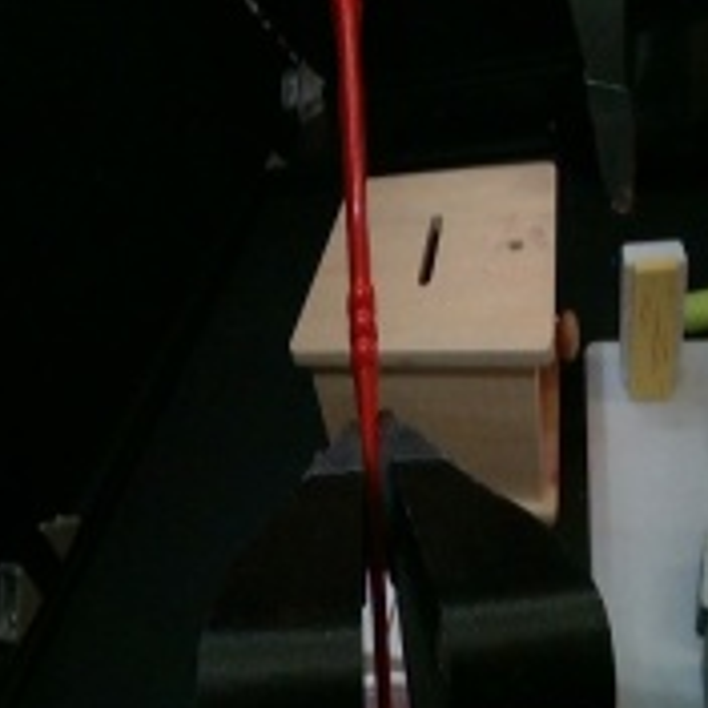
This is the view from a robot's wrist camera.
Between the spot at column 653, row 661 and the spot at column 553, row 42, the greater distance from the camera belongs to the spot at column 553, row 42.
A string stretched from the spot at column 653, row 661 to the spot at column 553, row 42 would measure 561 mm.
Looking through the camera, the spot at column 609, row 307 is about 464 mm away.
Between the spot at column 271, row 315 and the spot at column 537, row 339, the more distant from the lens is the spot at column 271, row 315.
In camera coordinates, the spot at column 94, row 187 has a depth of 476 mm.
